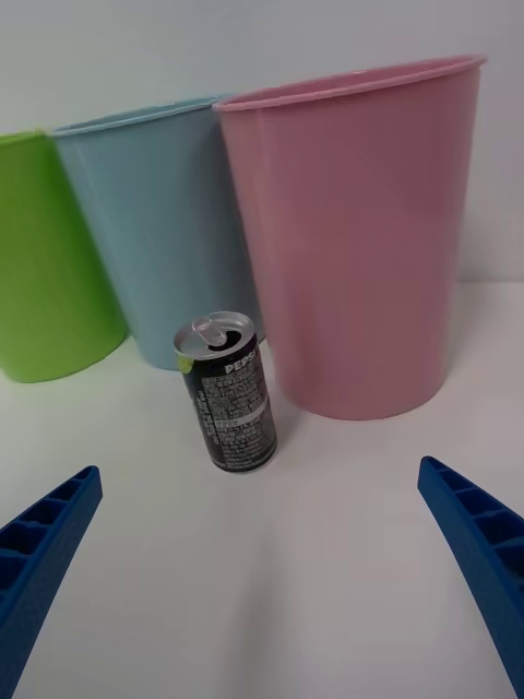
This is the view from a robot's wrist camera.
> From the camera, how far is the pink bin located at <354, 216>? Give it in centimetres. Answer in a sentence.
Along the camera's viewing axis, the pink bin located at <354, 216> is 24.3 centimetres out.
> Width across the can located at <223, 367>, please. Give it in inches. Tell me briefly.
For the can located at <223, 367>, the width is 1.9 inches.
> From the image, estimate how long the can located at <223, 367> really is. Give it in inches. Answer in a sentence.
Taking its longest dimension, the can located at <223, 367> measures about 4.4 inches.
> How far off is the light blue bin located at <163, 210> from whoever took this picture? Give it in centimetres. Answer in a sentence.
Along the camera's viewing axis, the light blue bin located at <163, 210> is 34.0 centimetres out.
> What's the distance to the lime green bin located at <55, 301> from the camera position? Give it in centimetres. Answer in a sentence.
The lime green bin located at <55, 301> is at a depth of 42.2 centimetres.
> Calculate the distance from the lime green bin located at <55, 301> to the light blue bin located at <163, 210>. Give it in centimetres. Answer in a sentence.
The actual distance between the lime green bin located at <55, 301> and the light blue bin located at <163, 210> is close to 16.2 centimetres.
